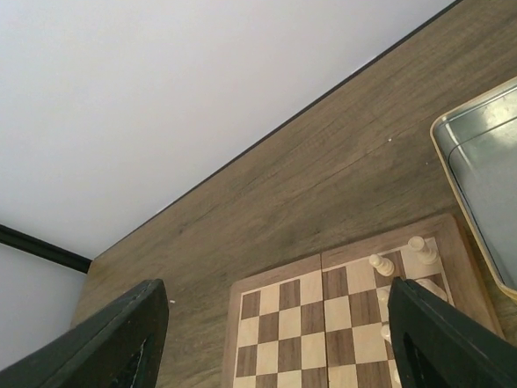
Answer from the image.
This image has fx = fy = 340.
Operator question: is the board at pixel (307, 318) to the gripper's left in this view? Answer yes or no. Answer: No.
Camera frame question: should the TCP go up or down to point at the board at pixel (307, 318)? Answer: Direction: down.
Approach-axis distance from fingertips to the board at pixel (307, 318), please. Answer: 18.8 centimetres.
